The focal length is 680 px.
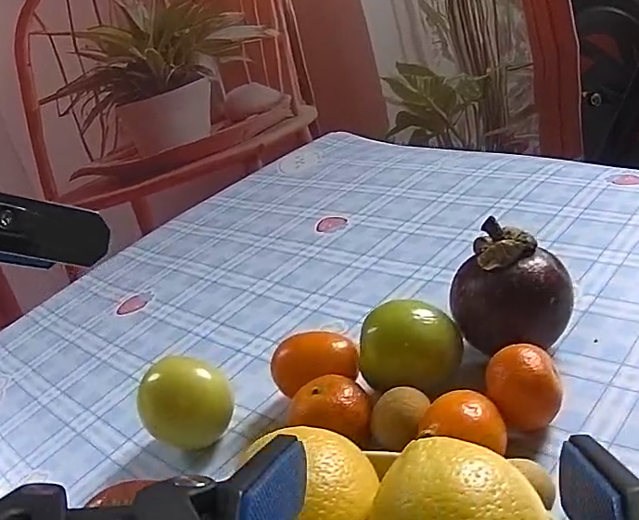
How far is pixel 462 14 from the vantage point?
110.2cm

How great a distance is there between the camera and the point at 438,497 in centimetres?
19.7

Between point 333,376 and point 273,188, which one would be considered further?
point 273,188

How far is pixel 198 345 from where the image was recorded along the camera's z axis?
0.431 m

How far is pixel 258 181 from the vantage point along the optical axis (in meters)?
0.677

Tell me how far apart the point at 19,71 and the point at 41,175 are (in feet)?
0.515

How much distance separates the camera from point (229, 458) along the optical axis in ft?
1.077

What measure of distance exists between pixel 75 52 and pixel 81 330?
57.6 centimetres

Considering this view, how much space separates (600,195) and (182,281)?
315mm

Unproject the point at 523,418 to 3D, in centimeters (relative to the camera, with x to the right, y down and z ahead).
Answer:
(8.4, 6.6, 27.5)

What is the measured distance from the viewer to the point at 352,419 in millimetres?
296

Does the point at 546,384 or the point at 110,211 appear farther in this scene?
the point at 110,211

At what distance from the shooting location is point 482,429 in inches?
10.23

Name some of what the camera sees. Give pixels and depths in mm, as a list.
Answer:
- potted plant [156,102]: 987 mm

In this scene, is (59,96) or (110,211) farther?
(110,211)

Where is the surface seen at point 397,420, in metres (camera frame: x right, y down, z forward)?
(0.032, 0.068, 0.287)

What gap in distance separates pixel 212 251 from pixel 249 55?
548mm

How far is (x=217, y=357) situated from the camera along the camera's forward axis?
41.3cm
